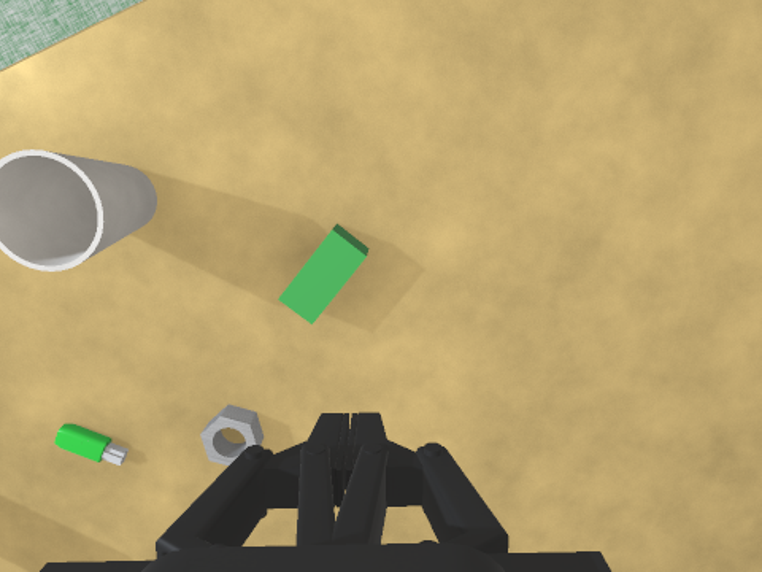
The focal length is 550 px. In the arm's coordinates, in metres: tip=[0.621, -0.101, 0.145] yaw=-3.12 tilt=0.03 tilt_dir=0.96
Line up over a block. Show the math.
Block: at (324, 274)
Spot straight below the gripper: (376, 264)
Error right in the picture ≈ -0.034 m
Error up in the picture ≈ 0.000 m
Picture right, in the arm's axes = (cos(yaw), sin(yaw)) = (cos(-3.12), sin(-3.12)) = (-1.000, -0.022)
Picture up, in the arm's axes = (-sin(yaw), cos(yaw)) = (0.022, -1.000)
Move = error right × picture right + error up × picture up = -0.034 × (-1.000, -0.022) + 0.000 × (0.022, -1.000) = (0.034, 0.001) m
Target = tip + move = (0.621, -0.101) + (0.034, 0.001) = (0.655, -0.100) m
Length of the move = √(0.034² + 0.001²) = 0.034 m
Already lined up (within 0.02 m)? 0.034 ≥ 0.02, so no
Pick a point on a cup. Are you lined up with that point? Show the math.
Cup: at (62, 207)
Spot straight below the gripper: (376, 264)
Error right in the picture ≈ -0.200 m
Error up in the picture ≈ 0.044 m
Picture right, in the arm's axes = (cos(yaw), sin(yaw)) = (cos(-3.12), sin(-3.12)) = (-1.000, -0.022)
Picture up, in the arm's axes = (-sin(yaw), cos(yaw)) = (0.022, -1.000)
Move = error right × picture right + error up × picture up = -0.200 × (-1.000, -0.022) + 0.044 × (0.022, -1.000) = (0.201, -0.040) m
Target = tip + move = (0.621, -0.101) + (0.201, -0.040) = (0.822, -0.141) m
Length of the move = √(0.201² + (-0.040)²) = 0.205 m
Lined up (within 0.02 m)? 0.205 ≥ 0.02, so no
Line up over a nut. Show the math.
Nut: at (221, 444)
Spot straight below the gripper: (376, 264)
Error right in the picture ≈ -0.120 m
Error up in the picture ≈ -0.139 m
Picture right, in the arm's axes = (cos(yaw), sin(yaw)) = (cos(-3.12), sin(-3.12)) = (-1.000, -0.022)
Picture up, in the arm's axes = (-sin(yaw), cos(yaw)) = (0.022, -1.000)
Move = error right × picture right + error up × picture up = -0.120 × (-1.000, -0.022) + (-0.139) × (0.022, -1.000) = (0.117, 0.142) m
Target = tip + move = (0.621, -0.101) + (0.117, 0.142) = (0.738, 0.041) m
Length of the move = √(0.117² + 0.142²) = 0.184 m
Already lined up (within 0.02 m)? 0.184 ≥ 0.02, so no
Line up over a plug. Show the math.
Plug: at (89, 444)
Spot straight below the gripper: (376, 264)
Error right in the picture ≈ -0.219 m
Error up in the picture ≈ -0.137 m
Picture right, in the arm's axes = (cos(yaw), sin(yaw)) = (cos(-3.12), sin(-3.12)) = (-1.000, -0.022)
Picture up, in the arm's axes = (-sin(yaw), cos(yaw)) = (0.022, -1.000)
Move = error right × picture right + error up × picture up = -0.219 × (-1.000, -0.022) + (-0.137) × (0.022, -1.000) = (0.216, 0.142) m
Target = tip + move = (0.621, -0.101) + (0.216, 0.142) = (0.837, 0.041) m
Length of the move = √(0.216² + 0.142²) = 0.258 m
Already lined up (within 0.02 m)? 0.258 ≥ 0.02, so no
